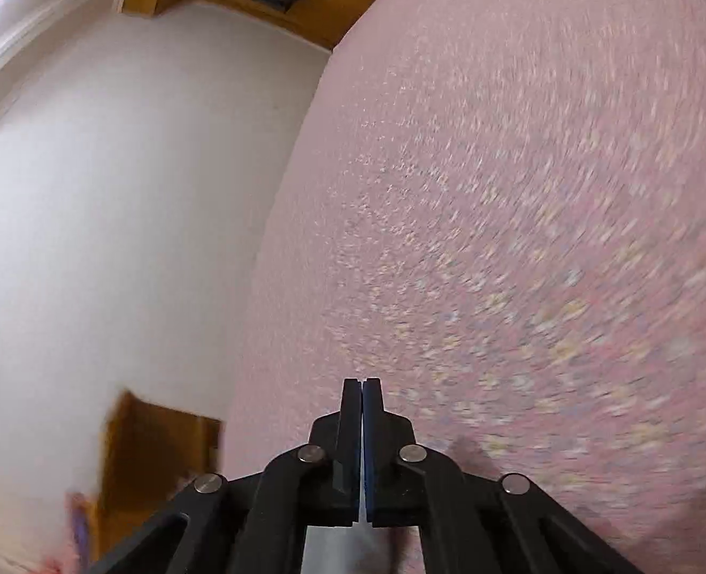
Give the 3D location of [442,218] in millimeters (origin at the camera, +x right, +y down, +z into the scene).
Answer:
(62, -48, 225)

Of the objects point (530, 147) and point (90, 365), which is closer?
point (530, 147)

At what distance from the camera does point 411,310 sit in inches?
8.91

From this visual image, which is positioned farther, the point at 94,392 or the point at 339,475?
the point at 94,392

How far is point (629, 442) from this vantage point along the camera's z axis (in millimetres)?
80

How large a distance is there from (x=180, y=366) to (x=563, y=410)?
1.921m

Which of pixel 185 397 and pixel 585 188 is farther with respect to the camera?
pixel 185 397

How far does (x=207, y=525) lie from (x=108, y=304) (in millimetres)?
1991

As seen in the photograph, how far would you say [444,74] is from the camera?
0.283 meters

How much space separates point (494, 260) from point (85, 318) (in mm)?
2020

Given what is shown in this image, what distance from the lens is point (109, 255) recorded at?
5.142ft

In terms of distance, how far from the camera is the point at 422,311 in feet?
0.706

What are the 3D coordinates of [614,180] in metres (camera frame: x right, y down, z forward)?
(0.118, -0.052, 0.113)

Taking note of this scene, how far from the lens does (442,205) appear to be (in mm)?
229

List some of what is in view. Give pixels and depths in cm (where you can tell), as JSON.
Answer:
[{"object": "bed", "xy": [524, 212], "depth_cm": 16.0}, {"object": "white wall", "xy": [96, 212]}]

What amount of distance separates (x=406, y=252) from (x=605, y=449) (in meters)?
0.194

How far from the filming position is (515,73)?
0.618 ft

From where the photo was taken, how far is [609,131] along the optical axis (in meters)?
0.117
